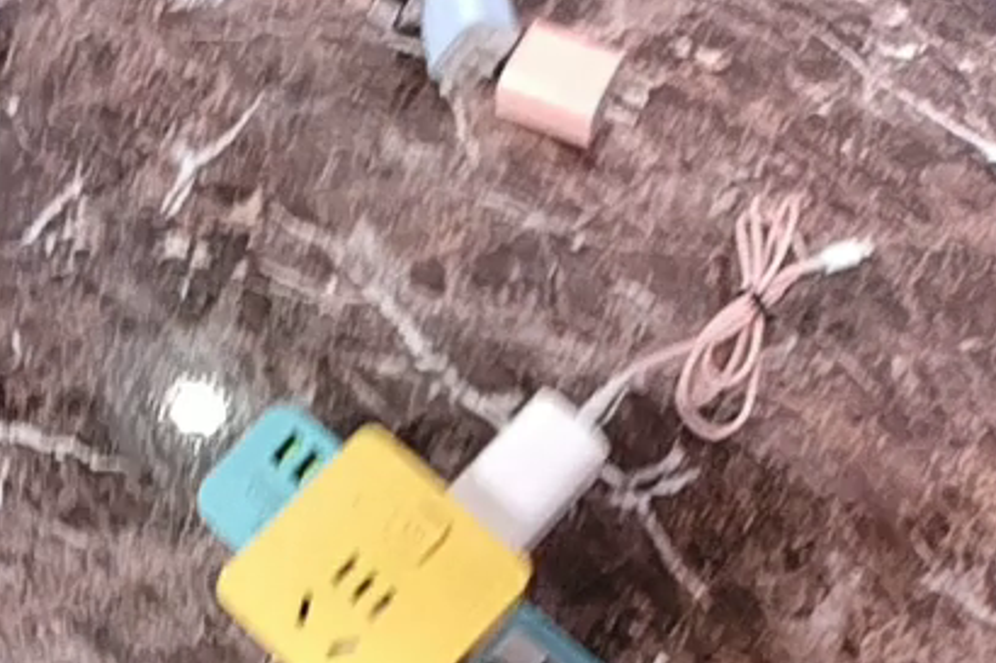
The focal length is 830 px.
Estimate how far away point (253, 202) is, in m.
0.345
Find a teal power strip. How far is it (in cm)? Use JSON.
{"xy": [261, 465], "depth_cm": 28.1}
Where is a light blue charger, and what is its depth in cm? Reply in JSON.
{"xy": [470, 6], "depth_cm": 30.7}
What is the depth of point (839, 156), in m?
0.315
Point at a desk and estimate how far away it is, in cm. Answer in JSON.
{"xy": [987, 489], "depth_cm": 27.0}
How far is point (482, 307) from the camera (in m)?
0.318
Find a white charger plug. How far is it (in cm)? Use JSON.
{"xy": [528, 465], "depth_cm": 22.5}
